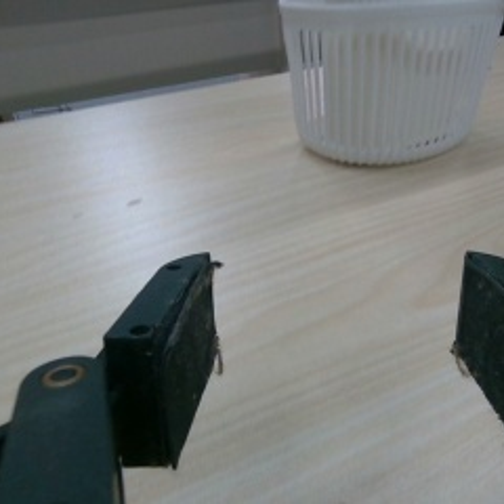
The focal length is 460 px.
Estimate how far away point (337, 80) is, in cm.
26.4
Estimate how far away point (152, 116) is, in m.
0.394
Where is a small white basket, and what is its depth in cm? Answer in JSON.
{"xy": [389, 57], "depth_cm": 25.0}
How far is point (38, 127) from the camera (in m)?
0.387
